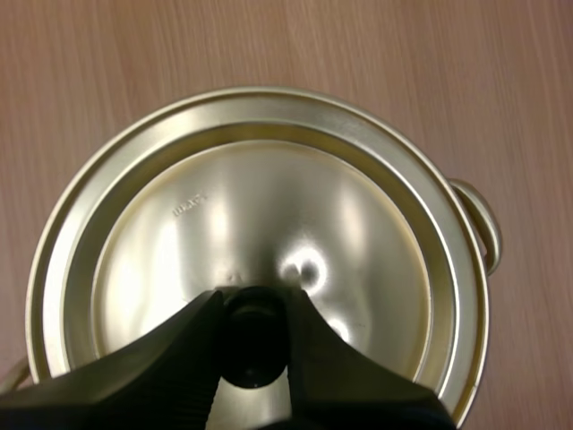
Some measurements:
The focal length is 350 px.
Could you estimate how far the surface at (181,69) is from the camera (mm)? 233
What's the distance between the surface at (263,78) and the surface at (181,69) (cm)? 5.5
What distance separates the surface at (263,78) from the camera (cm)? 23.9
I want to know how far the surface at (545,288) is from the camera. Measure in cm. 24.8
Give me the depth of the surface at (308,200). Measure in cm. 15.0
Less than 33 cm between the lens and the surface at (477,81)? Yep.
